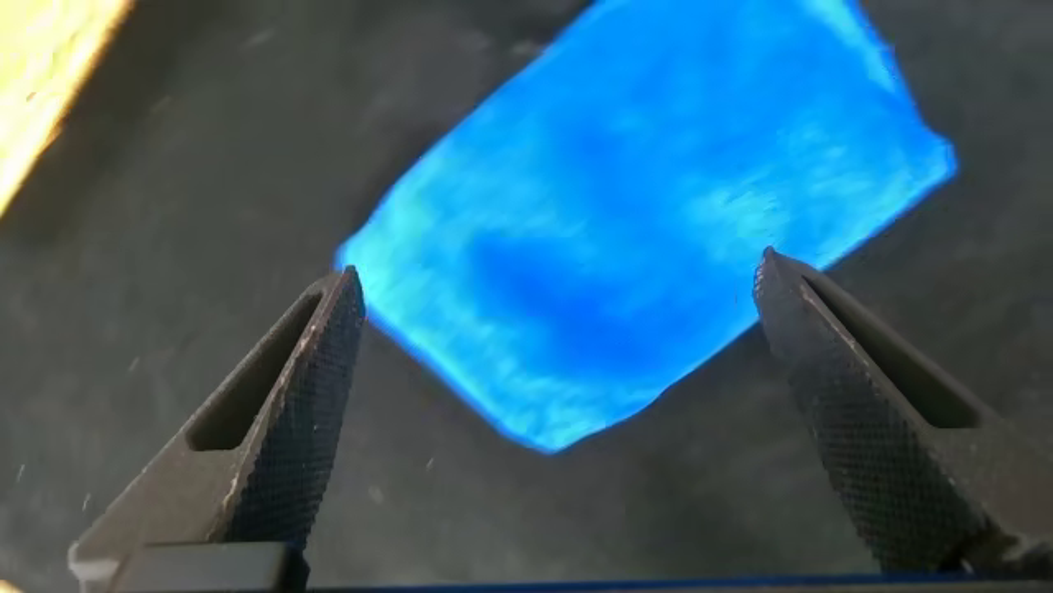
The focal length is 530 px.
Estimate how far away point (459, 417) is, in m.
0.236
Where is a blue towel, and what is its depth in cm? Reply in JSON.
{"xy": [708, 134], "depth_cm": 14.7}
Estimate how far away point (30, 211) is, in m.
0.220
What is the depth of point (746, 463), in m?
0.231
